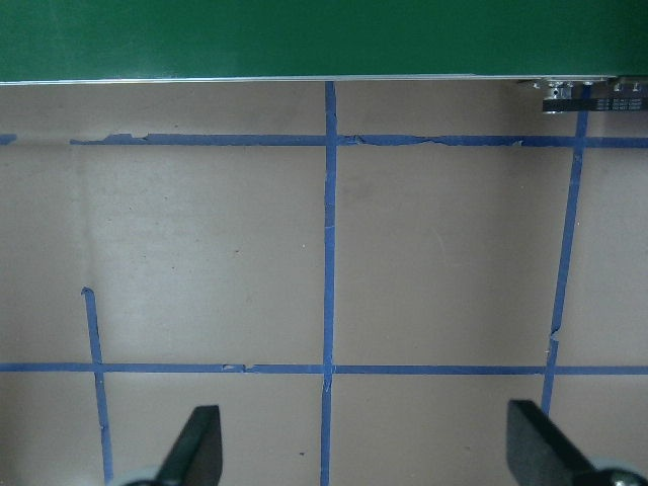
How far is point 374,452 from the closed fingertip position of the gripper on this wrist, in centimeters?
40.8

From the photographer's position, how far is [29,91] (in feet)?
1.436

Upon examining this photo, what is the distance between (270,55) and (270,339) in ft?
0.919

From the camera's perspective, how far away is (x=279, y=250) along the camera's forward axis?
1.553ft

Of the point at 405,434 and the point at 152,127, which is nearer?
the point at 152,127

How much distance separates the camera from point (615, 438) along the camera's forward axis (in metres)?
0.521

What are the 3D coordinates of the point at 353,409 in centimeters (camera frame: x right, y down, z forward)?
(3.0, 18.2, 51.4)

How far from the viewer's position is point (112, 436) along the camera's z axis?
52.2cm

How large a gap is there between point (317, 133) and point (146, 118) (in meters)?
0.162

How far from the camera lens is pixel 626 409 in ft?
1.684

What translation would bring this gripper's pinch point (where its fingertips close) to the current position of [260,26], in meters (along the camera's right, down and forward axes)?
(-0.062, -0.223, 0.200)

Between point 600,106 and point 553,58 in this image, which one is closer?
point 553,58

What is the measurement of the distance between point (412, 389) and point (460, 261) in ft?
0.488

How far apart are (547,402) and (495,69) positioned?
35.8 centimetres

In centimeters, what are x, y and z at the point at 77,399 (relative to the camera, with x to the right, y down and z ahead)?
(-27.1, 17.1, 51.2)

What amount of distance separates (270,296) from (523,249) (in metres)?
0.260

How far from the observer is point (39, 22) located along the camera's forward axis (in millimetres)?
359

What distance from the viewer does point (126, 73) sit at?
0.368 meters

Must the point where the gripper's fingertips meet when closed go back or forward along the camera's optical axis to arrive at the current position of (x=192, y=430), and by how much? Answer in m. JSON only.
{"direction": "back", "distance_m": 0.032}

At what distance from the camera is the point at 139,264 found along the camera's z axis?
18.77 inches

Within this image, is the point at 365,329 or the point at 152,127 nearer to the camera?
the point at 152,127

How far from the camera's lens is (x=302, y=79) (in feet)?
1.212

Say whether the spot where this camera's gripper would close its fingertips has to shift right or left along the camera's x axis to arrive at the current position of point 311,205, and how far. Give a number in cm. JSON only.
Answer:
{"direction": "left", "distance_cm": 2.6}

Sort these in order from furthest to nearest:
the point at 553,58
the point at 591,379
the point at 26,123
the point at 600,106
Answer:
the point at 591,379, the point at 26,123, the point at 600,106, the point at 553,58

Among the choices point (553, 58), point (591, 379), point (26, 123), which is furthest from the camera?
point (591, 379)

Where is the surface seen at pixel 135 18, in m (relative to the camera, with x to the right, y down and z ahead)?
(-0.146, -0.172, 0.359)

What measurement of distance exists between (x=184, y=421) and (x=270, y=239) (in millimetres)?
229
